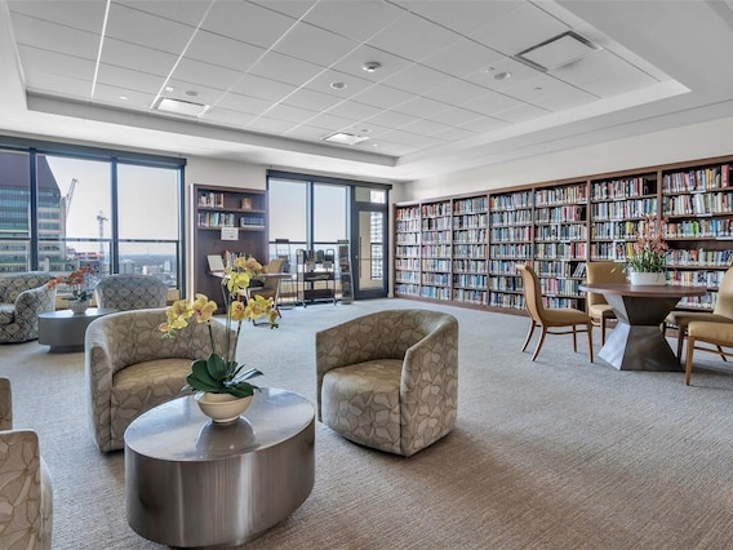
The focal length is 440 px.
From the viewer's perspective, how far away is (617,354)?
4.32m

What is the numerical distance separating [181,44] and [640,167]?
6046mm

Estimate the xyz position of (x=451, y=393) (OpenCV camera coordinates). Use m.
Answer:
(0.52, 0.72, 2.66)

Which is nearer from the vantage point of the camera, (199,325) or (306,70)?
(199,325)

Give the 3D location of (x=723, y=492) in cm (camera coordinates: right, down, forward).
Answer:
(172, 104, 206)

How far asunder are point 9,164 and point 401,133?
600 centimetres

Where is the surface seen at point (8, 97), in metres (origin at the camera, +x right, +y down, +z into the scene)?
(-4.05, -2.01, 5.11)

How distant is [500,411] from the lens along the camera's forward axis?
3.16 meters

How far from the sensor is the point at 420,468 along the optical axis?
92.5 inches

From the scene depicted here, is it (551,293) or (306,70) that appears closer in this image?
(306,70)

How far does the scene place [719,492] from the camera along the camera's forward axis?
2063 mm

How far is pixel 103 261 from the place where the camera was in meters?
7.59

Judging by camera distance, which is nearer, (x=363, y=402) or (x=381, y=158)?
(x=363, y=402)

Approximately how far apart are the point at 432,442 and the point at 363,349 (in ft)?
2.46

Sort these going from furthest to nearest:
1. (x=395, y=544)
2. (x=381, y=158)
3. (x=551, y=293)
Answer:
(x=381, y=158) > (x=551, y=293) > (x=395, y=544)

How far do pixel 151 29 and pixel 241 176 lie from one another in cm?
467

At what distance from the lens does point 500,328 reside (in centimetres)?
654

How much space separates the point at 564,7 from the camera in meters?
3.17

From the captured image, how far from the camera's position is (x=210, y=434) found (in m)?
1.84

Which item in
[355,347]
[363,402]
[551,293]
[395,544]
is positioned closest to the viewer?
[395,544]

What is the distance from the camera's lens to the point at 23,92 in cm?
503

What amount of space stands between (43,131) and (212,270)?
10.5 feet

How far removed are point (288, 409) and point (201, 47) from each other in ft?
12.3
